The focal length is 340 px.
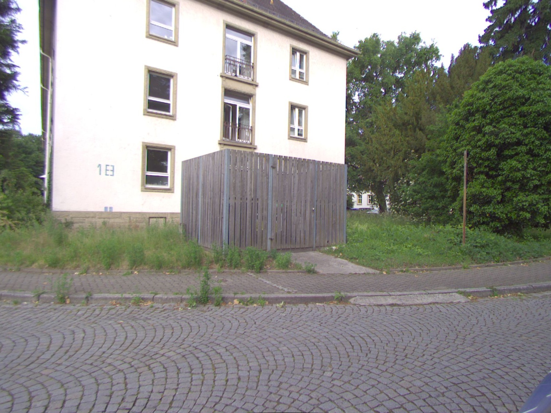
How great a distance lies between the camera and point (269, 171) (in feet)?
29.1

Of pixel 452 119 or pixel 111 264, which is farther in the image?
pixel 452 119

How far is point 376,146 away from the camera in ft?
76.5

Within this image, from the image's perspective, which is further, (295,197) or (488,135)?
(488,135)

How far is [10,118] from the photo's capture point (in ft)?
55.6

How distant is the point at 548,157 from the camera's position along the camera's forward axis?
1133 cm

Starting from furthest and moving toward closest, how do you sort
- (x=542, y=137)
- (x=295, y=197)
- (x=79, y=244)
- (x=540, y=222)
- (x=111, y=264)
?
(x=540, y=222)
(x=542, y=137)
(x=295, y=197)
(x=79, y=244)
(x=111, y=264)

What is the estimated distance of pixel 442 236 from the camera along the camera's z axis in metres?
9.73

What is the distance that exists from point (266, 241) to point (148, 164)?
1312cm

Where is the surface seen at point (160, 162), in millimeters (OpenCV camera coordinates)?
(-6601, -2424, 19791)

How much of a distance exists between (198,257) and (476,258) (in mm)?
7060

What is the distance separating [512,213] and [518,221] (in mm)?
987

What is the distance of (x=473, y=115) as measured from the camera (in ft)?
42.3

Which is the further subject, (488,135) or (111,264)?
(488,135)

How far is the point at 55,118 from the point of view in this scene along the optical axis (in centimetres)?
1431

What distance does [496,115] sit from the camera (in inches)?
477

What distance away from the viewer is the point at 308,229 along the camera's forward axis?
9.62 metres

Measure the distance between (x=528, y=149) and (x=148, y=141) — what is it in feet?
51.6

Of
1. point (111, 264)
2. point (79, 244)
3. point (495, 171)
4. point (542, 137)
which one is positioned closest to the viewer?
point (111, 264)

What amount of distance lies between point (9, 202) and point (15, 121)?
631cm

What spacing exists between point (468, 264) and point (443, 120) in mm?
10617

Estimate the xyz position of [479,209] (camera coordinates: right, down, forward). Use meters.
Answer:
(7.50, 0.10, 12.35)

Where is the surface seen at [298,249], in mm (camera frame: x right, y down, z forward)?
(635, 1141, 9445)
